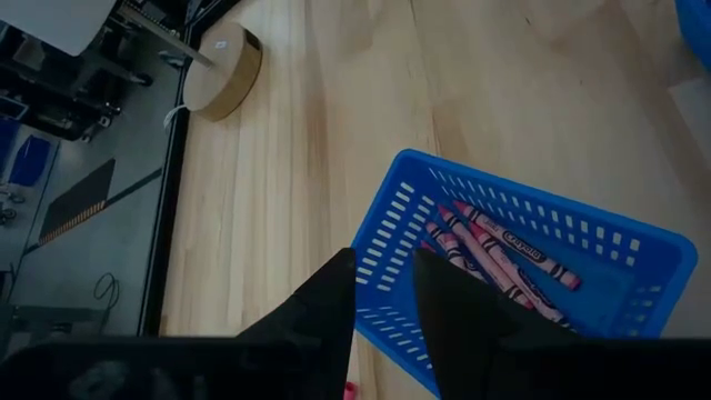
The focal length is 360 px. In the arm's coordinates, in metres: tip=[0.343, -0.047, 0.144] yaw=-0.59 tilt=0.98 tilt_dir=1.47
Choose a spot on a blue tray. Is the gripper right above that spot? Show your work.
Blue tray: at (630, 259)
Going straight down, the gripper lands at: (514, 325)
Offset right in the picture ≈ 0.065 m
Offset up in the picture ≈ 0.023 m
Picture right, in the arm's axes = (cos(yaw), sin(yaw)) = (cos(-0.59), sin(-0.59)) = (0.831, -0.556)
Picture up, in the arm's axes = (-sin(yaw), cos(yaw)) = (0.556, 0.831)
Move = offset right × picture right + offset up × picture up = 0.065 × (0.831, -0.556) + 0.023 × (0.556, 0.831) = (0.067, -0.017) m
Target = tip + move = (0.343, -0.047) + (0.067, -0.017) = (0.410, -0.064) m
Distance to move = √(0.067² + (-0.017)²) = 0.069 m
Lined up (within 0.02 m)? 0.069 ≥ 0.02, so no
